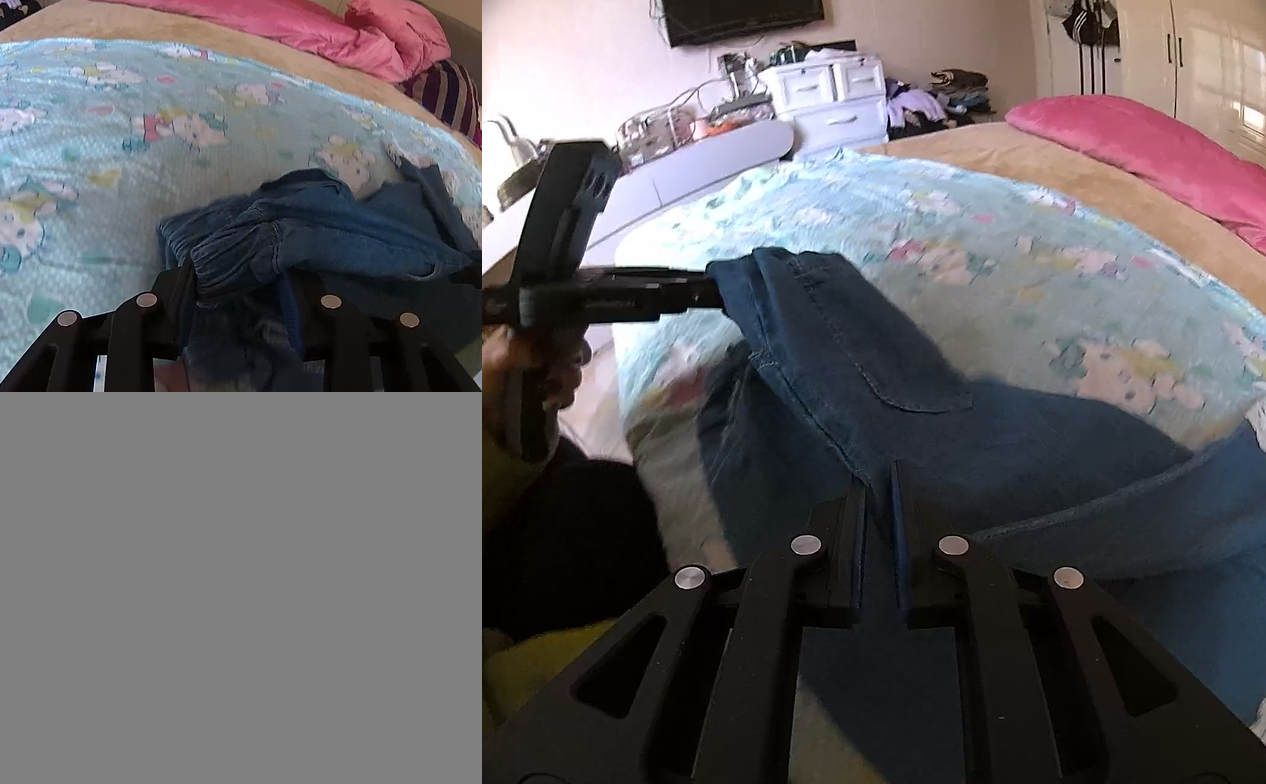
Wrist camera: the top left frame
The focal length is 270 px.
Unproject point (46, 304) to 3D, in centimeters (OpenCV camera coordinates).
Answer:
(-13.1, 7.5, 13.5)

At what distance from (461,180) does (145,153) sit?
2.063 feet

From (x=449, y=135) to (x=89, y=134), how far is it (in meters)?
0.987

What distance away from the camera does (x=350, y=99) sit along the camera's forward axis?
555mm

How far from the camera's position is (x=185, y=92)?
0.371 m

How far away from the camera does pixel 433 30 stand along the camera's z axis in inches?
32.61

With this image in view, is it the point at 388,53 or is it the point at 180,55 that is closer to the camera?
the point at 180,55

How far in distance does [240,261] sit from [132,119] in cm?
24.7

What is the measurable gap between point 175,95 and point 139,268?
0.264 meters

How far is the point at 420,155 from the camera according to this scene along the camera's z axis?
0.476 meters

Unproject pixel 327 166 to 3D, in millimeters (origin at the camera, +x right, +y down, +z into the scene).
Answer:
(114, -38, 339)

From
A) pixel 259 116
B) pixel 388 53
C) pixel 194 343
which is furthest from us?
pixel 388 53

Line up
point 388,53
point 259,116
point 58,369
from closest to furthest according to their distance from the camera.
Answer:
1. point 58,369
2. point 259,116
3. point 388,53

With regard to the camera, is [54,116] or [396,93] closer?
[54,116]

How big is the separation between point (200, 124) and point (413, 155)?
41.9cm

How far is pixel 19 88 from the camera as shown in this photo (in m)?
0.275

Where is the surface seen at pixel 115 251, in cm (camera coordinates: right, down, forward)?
(-9.1, 4.1, 17.9)

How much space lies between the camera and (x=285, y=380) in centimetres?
14.6

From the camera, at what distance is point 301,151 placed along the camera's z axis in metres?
0.345

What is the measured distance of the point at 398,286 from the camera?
7.42 inches

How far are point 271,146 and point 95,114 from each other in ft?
0.737

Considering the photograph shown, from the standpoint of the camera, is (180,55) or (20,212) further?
(180,55)

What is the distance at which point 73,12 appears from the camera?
60.3 centimetres
